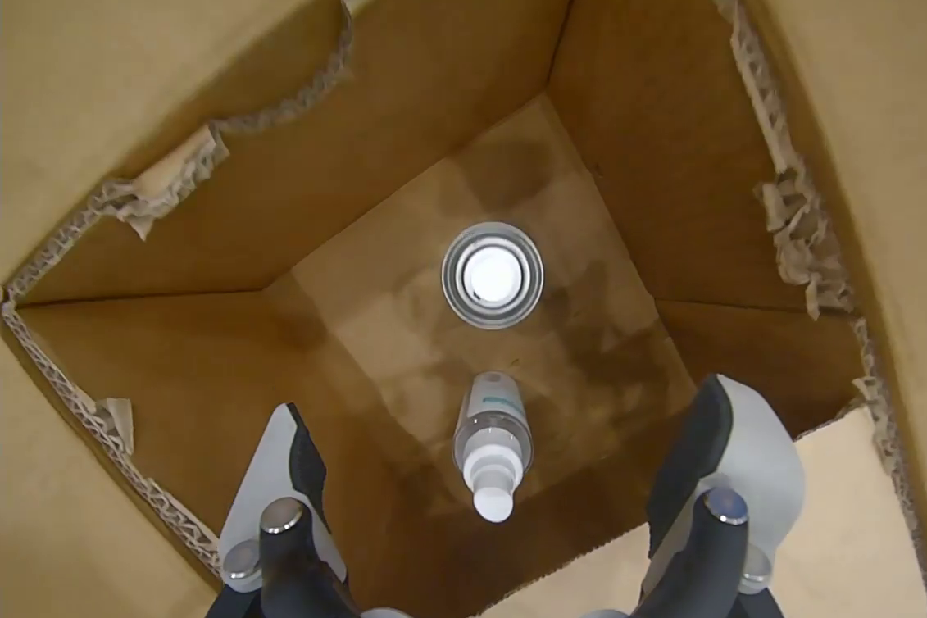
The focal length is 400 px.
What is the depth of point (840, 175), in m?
0.10
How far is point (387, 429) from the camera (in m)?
0.28
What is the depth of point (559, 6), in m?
0.15
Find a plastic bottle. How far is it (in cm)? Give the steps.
Pixel: (493, 437)
Edges: (454, 447), (532, 447)
Apparent size = 532 - 454 = 78 px
Real size ≈ 3.5 cm
Depth = focal length × real size / apparent size = 400 × 3.5 / 78 = 17.9 cm
